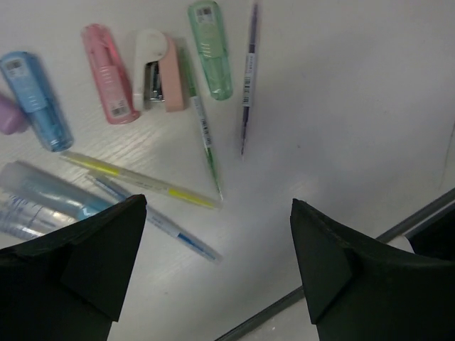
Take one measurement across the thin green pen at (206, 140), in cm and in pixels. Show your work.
Physical span ~ 14.4 cm
Opposite edges: (181, 48), (223, 197)
Apparent span = sqrt((223 - 181)**2 + (197 - 48)**2) = 155 px
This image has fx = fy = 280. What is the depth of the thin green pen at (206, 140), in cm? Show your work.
Distance = focal length * physical span / apparent span = 280 * 14.4 / 155 = 26.0 cm
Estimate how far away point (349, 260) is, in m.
0.075
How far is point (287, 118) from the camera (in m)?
0.275
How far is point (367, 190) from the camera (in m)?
0.299
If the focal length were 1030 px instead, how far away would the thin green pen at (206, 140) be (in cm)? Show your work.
Distance = focal length * physical span / apparent span = 1030 * 14.4 / 155 = 95.7 cm
